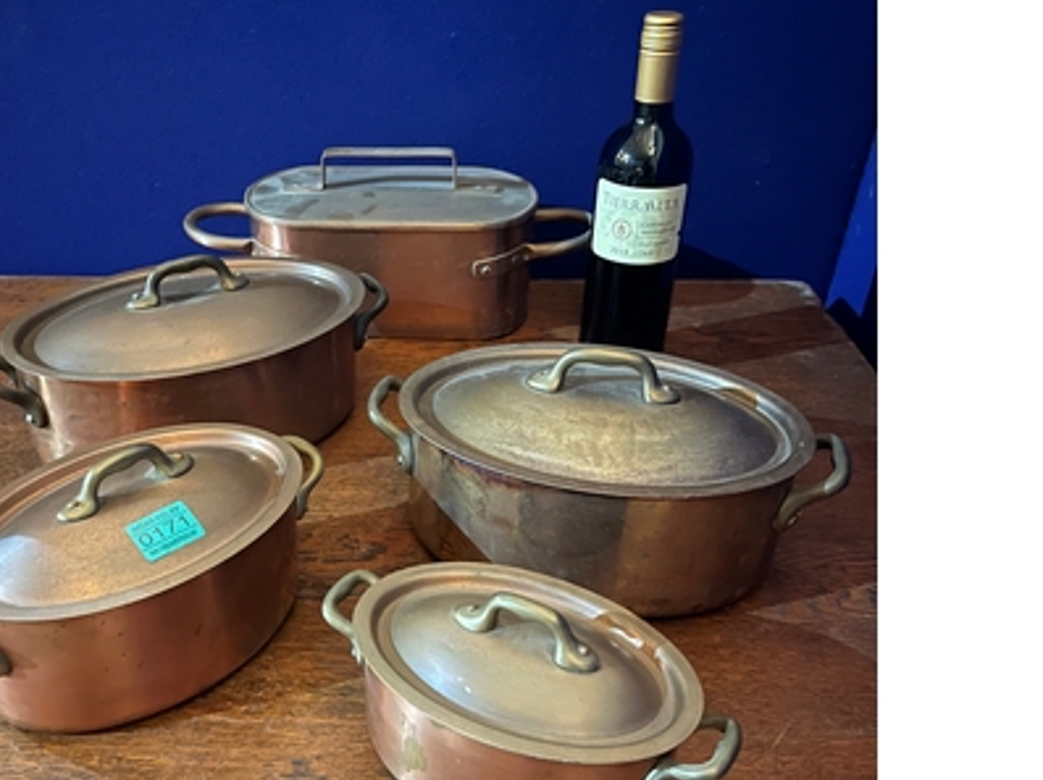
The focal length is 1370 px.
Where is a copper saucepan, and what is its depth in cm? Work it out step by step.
Location: (605, 471)
Edge pixels: (374, 424), (836, 492)
Size in pixels = √((836 − 374)² + (492 − 424)²) = 467 px
Real size ≈ 34.1 cm
Depth = focal length × real size ÷ size in pixels = 1370 × 34.1 ÷ 467 = 100.0 cm
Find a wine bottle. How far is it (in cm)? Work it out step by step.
Location: (639, 203)
Edge pixels: (621, 345), (665, 11)
Size in pixels = √((665 − 621)² + (345 − 11)²) = 337 px
Real size ≈ 28.6 cm
Depth = focal length × real size ÷ size in pixels = 1370 × 28.6 ÷ 337 = 116.3 cm
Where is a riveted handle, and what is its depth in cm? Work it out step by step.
Location: (605, 358)
Edge pixels: (534, 371), (676, 390)
Size in pixels = √((676 − 534)² + (390 − 371)²) = 143 px
Real size ≈ 11.1 cm
Depth = focal length × real size ÷ size in pixels = 1370 × 11.1 ÷ 143 = 106.3 cm
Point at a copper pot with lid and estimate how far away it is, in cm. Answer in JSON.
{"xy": [524, 705], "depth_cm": 81.4}
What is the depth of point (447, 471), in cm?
101.2
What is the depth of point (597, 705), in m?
0.816
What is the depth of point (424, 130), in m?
1.523
